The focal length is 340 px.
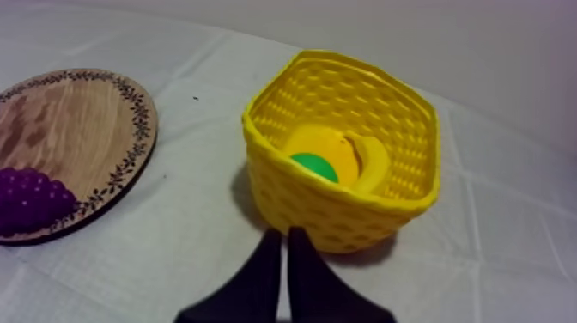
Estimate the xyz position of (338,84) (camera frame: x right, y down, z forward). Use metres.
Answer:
(0.050, -0.095, 0.402)

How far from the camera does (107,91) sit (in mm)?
393

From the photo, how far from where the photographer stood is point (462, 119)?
55.1cm

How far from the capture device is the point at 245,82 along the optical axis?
0.485 meters

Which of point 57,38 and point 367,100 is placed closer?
point 367,100

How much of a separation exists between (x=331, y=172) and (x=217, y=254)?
0.430 ft

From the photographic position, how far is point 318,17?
22.27 inches

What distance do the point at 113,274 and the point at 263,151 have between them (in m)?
0.166

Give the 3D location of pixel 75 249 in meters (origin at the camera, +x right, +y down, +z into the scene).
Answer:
(-0.199, 0.078, 0.243)

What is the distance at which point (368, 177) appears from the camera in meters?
0.358

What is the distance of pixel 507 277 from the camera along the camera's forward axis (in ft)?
1.069

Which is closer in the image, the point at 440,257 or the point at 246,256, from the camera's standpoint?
the point at 246,256

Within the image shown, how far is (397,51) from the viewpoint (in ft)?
1.871

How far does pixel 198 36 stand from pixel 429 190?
1.611ft

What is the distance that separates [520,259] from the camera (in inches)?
13.81

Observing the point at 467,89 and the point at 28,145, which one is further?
the point at 467,89

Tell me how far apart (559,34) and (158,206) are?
2.361 ft

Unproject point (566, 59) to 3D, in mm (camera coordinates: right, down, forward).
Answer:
(536, -205, 484)

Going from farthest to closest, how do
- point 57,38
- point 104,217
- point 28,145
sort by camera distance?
point 57,38 > point 28,145 > point 104,217

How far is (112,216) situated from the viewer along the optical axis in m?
0.279

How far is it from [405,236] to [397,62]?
364 mm

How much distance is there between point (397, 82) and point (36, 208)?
40.1 centimetres

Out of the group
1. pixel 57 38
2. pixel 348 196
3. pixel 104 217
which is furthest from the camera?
pixel 57 38
